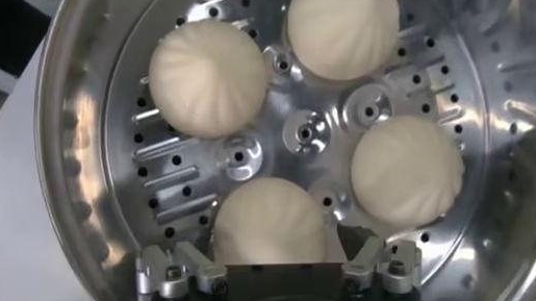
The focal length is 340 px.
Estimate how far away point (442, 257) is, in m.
0.237
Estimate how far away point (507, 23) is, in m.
0.214
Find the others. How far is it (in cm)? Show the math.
Location: (207, 78)
Edges: (175, 29), (241, 128)
Apparent span = √((241 - 175)² + (128 - 29)²) = 119 px
Real span ≈ 7.0 cm
Depth = focal length · real span / apparent span = 340 · 7.0 / 119 = 20.0 cm
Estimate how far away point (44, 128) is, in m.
0.168
